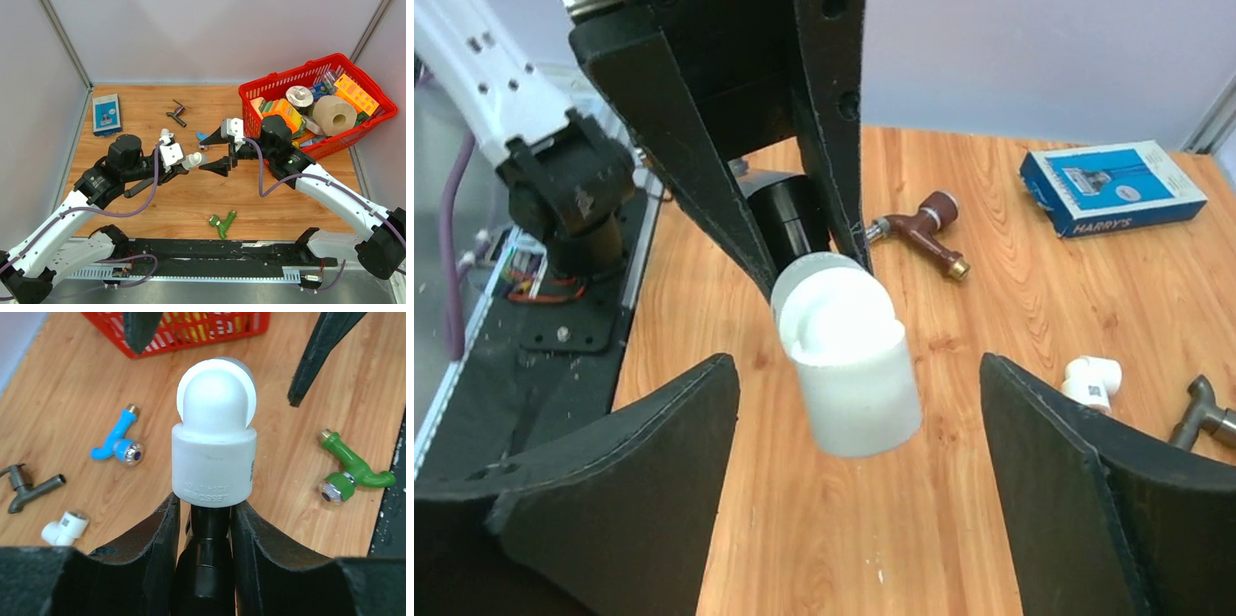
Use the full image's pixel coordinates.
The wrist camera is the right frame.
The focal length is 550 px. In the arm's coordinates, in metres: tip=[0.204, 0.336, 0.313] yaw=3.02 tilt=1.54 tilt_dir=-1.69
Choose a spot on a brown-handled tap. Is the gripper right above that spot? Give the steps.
Brown-handled tap: at (921, 231)
Going straight down, the gripper lands at: (841, 371)
Offset right in the picture ≈ 0.108 m
Offset up in the picture ≈ 0.334 m
Picture right, in the arm's axes = (cos(yaw), sin(yaw)) = (cos(3.02), sin(3.02)) = (-0.993, 0.121)
Picture up, in the arm's axes = (-sin(yaw), cos(yaw)) = (-0.121, -0.993)
Move = offset right · picture right + offset up · picture up = 0.108 · (-0.993, 0.121) + 0.334 · (-0.121, -0.993) = (-0.148, -0.319) m
New position = tip + move = (0.204, 0.336) + (-0.148, -0.319) = (0.056, 0.017) m
Distance to move = √((-0.148)² + (-0.319)²) = 0.352 m
Lined up (within 0.02 m)? 0.352 ≥ 0.02, so no
